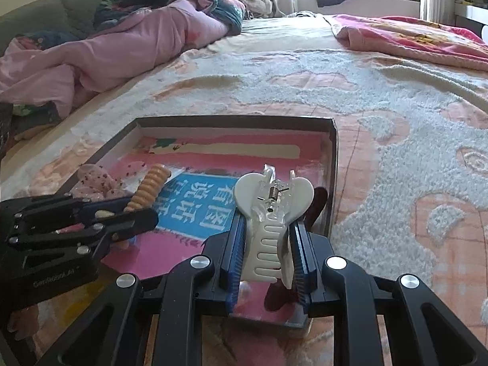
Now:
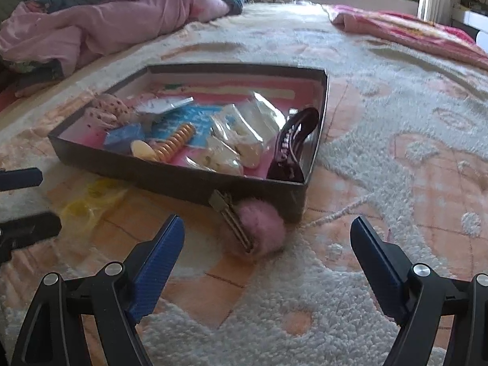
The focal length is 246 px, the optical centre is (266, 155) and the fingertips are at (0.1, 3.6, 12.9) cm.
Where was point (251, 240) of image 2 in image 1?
out of view
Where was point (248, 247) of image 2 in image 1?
out of view
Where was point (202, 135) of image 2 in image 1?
[195, 219]
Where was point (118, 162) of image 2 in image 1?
[106, 271]
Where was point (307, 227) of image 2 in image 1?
[311, 344]
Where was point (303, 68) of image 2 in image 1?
[308, 117]
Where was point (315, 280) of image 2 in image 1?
out of view
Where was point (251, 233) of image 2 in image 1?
out of view
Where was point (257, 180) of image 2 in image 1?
[255, 320]
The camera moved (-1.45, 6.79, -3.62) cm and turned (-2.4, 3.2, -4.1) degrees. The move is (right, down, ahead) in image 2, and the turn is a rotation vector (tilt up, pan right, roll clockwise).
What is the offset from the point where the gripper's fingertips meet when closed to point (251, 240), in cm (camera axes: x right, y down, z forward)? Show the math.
Match in image 1: out of view, so can't triangulate
Estimated depth ≈ 13.0 cm
Right of the camera ≈ -0.9 cm
Down from the camera ≈ 4.7 cm
Offset = (right, down, depth) − fingertips = (-0.9, 4.7, 13.0) − (0.1, 3.6, 12.9) = (-1.0, 1.1, 0.1) cm
Between the fingers? maybe
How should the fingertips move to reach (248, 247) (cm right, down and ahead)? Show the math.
Match in image 1: out of view, so can't triangulate
Estimated depth ≈ 13.0 cm
Right of the camera ≈ -1.0 cm
Down from the camera ≈ 5.1 cm
Offset = (right, down, depth) − fingertips = (-1.0, 5.1, 13.0) − (0.1, 3.6, 12.9) = (-1.1, 1.5, 0.1) cm
Between the fingers? maybe
